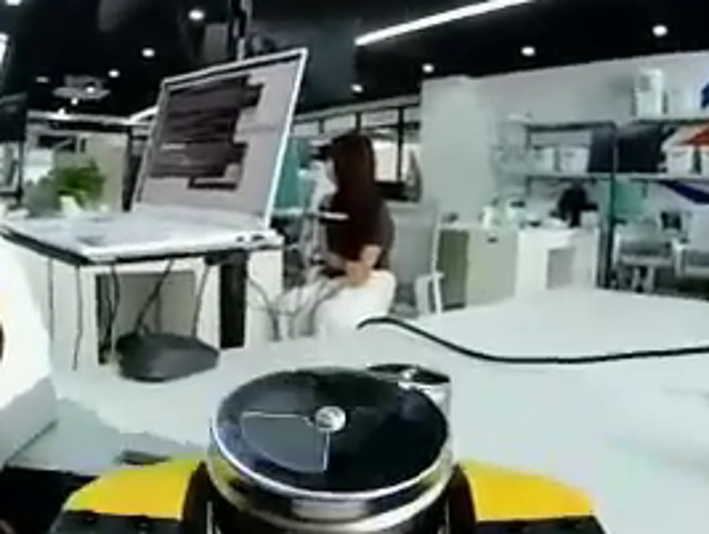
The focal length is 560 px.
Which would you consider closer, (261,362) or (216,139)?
(261,362)

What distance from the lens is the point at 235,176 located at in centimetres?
72.3

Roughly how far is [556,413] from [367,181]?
1.986 meters

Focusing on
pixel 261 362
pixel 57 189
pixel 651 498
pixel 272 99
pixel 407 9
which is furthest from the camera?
pixel 407 9

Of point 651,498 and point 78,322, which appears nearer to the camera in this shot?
point 651,498

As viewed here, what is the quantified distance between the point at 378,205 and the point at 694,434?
6.724 ft

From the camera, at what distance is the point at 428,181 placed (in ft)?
19.479

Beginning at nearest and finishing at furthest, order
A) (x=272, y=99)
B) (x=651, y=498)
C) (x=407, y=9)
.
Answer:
(x=651, y=498) → (x=272, y=99) → (x=407, y=9)

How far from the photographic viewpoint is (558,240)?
12.159ft

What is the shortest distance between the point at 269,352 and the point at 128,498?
0.527 metres

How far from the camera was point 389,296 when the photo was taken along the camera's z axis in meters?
2.394

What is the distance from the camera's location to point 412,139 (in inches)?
235.79

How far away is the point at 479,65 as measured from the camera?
5928mm

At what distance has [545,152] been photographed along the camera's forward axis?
216.25 inches

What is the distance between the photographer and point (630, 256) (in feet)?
13.468

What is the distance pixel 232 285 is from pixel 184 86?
1.099ft

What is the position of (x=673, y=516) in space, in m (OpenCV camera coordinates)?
(0.180, 0.145, 0.257)

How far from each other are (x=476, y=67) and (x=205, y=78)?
227.08 inches

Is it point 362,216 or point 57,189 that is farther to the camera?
point 57,189

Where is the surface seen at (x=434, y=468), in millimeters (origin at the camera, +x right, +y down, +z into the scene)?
(14, 35, 92)

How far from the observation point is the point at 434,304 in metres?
2.501

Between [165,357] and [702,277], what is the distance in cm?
409.7

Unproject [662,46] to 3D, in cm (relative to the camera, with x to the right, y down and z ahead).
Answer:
(311.8, -211.7, 467.3)
